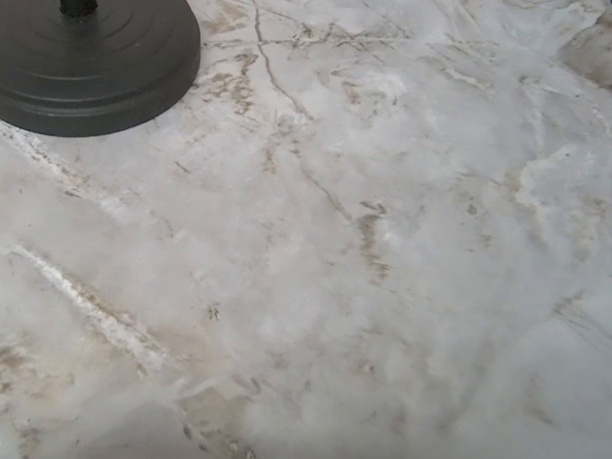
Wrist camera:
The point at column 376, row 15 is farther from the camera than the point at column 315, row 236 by 0.100 m.
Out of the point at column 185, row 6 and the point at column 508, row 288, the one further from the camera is the point at column 185, row 6.
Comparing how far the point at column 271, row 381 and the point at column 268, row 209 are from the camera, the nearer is the point at column 271, row 381.
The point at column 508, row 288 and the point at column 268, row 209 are 0.090 m apart.
